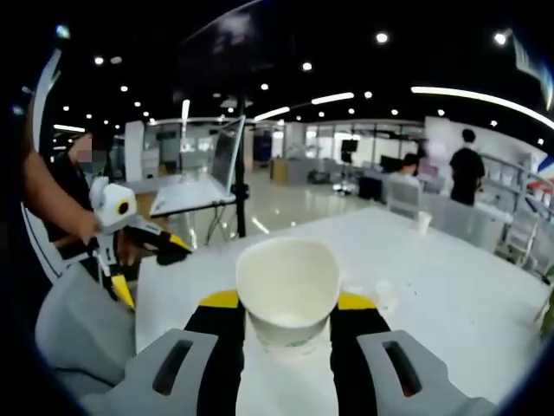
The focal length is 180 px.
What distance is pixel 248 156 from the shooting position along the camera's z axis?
5.876m

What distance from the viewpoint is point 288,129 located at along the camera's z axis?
18.022 ft

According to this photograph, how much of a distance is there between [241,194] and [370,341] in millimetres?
696

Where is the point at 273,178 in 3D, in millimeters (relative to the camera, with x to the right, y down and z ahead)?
(-368, -1046, 5748)

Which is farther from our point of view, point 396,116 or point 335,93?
point 396,116

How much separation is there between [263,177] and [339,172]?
251.3cm

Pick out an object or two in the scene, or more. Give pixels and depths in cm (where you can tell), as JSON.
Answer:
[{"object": "white table", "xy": [450, 286]}, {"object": "white paper cup", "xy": [287, 290], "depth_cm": 9.8}]

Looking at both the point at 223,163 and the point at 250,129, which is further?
the point at 250,129

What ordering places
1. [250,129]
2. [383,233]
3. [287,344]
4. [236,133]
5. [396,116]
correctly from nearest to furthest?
[287,344] → [236,133] → [383,233] → [396,116] → [250,129]

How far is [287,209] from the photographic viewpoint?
3.569 metres

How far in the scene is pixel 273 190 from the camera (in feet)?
15.707

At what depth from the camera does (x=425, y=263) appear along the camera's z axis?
1.523 feet

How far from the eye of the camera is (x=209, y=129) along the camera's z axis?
5.405 m

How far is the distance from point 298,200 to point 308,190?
3.270 ft

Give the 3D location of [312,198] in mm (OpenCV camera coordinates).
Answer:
(627, -309, 4309)

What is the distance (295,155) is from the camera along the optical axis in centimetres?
563.8

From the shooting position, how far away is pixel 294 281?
0.329 feet

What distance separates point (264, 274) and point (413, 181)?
2152 millimetres
